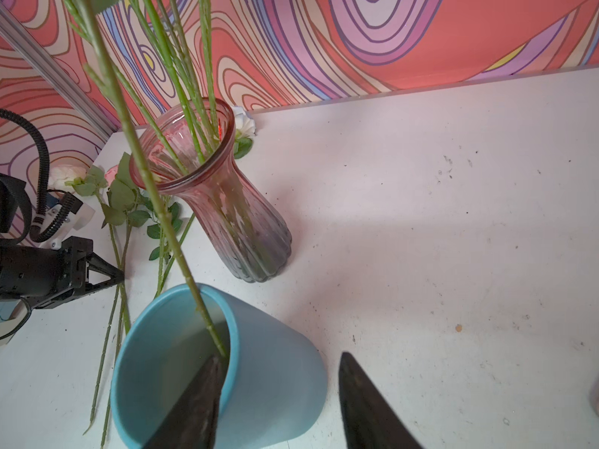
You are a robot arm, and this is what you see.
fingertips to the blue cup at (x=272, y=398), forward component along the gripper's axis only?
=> 1.0 inches
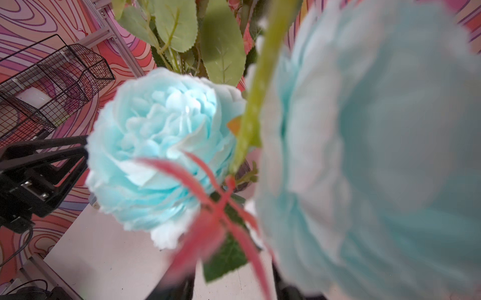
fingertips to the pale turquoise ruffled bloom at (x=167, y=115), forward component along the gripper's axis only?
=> 0.8 inches
